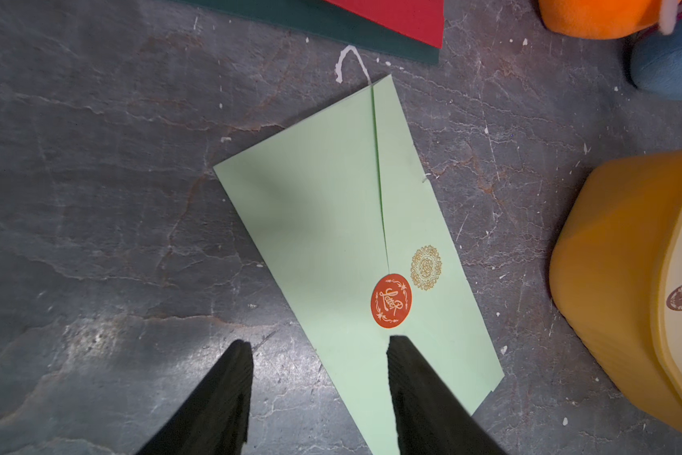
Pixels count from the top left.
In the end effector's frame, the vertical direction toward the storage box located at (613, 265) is down.
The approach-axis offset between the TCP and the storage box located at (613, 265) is 80 millimetres.
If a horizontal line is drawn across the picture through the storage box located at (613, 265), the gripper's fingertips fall below it.
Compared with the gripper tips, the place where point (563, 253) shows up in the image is higher.
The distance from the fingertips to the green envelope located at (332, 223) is 67 millimetres.
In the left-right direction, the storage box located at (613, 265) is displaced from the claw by 194 millimetres right.
